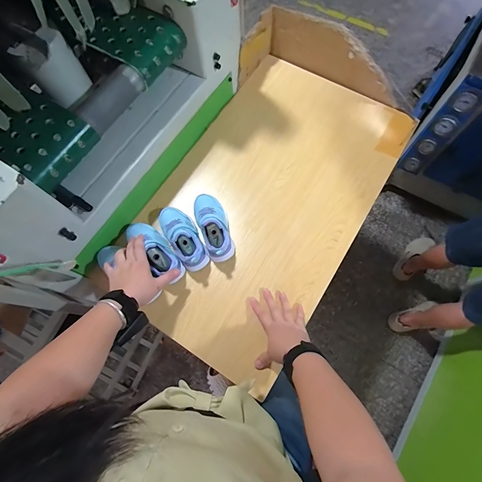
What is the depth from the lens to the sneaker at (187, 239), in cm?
67.2
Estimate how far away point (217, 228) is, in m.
0.643
